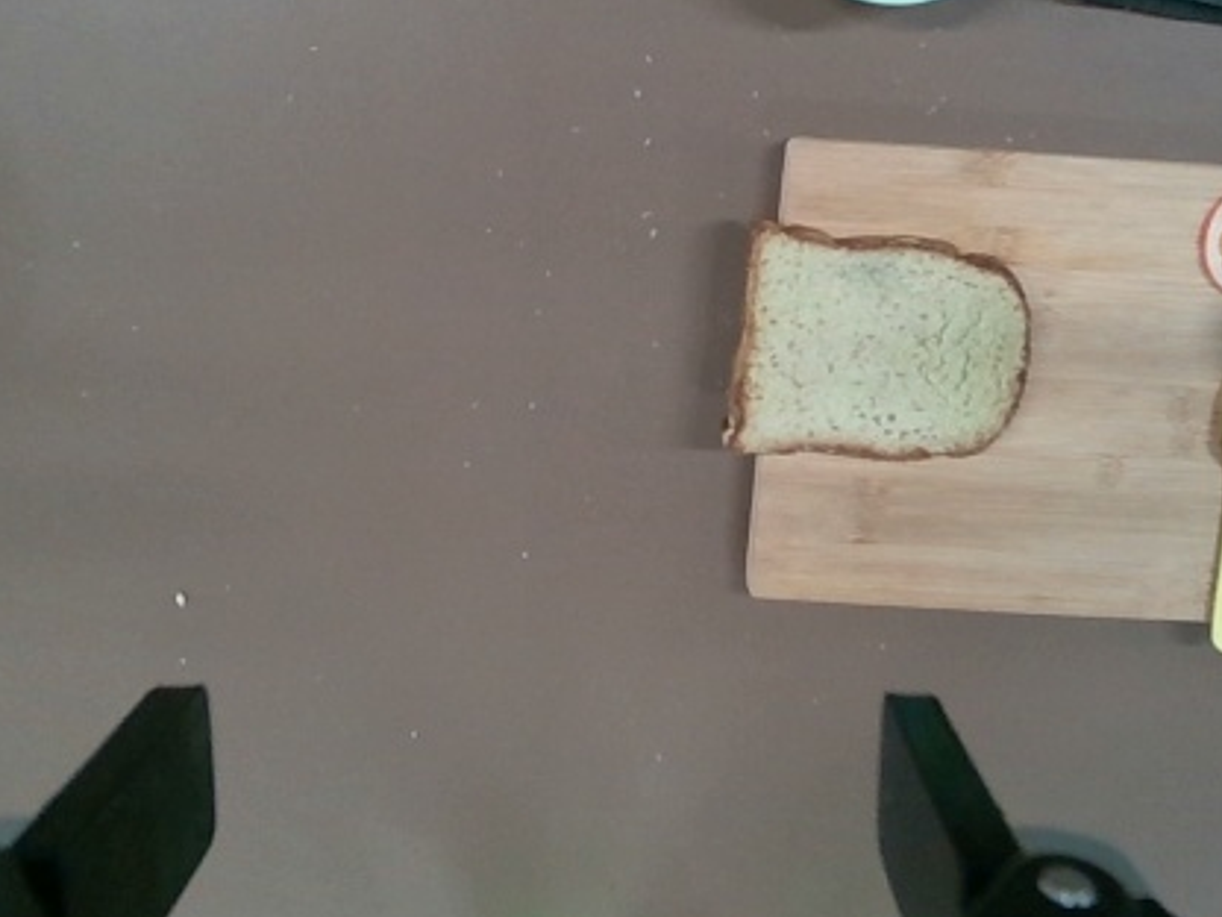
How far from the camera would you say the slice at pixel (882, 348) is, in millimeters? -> It's 552 millimeters away.
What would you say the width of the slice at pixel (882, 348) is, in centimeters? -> Best guess: 14.1 centimeters.
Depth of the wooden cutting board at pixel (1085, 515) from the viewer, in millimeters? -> I'd say 584 millimeters.
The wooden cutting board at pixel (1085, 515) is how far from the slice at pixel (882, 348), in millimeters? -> Approximately 146 millimeters.
